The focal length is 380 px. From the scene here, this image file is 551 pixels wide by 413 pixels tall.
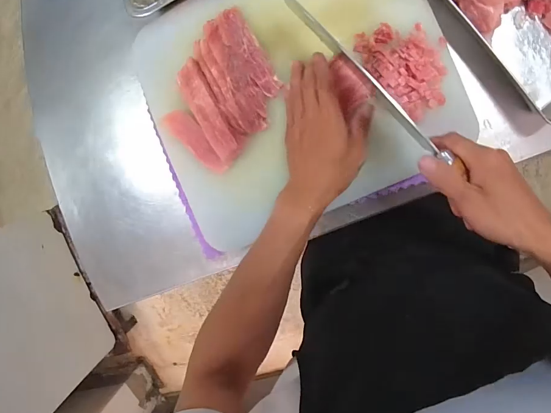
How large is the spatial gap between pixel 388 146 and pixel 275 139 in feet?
0.470

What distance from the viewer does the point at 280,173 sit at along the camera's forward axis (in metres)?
0.474

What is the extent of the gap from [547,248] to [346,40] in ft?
1.103

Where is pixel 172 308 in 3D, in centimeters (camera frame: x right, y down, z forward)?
(-49.0, 45.1, 162.3)

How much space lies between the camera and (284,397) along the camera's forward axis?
0.254 m

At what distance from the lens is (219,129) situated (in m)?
0.446

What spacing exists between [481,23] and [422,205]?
0.249 m

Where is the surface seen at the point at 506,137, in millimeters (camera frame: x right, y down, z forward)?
(307, -95, 428)

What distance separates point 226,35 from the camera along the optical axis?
0.439 metres

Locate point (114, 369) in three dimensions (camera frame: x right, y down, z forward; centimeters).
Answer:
(-81.1, 74.2, 153.4)

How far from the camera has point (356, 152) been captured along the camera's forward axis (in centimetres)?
39.6

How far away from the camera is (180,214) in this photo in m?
0.547

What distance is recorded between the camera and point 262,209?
1.637 feet

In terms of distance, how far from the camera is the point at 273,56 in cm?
47.9

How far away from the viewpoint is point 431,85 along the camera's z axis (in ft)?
1.317
